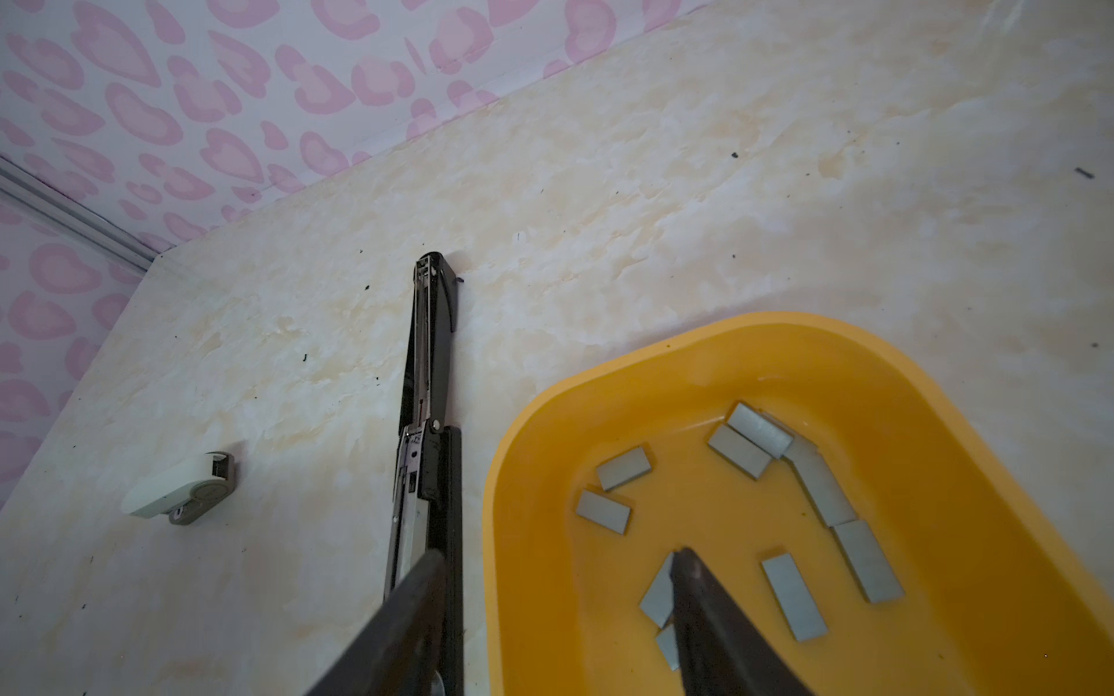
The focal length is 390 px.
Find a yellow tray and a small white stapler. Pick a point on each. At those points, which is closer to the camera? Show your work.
Yellow tray: at (999, 622), depth ≈ 12.0 cm
Small white stapler: at (180, 494), depth ≈ 29.6 cm
Depths: 12.0 < 29.6
Answer: yellow tray
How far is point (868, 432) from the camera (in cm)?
15.6
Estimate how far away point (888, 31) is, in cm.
28.3
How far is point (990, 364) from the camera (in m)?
0.175
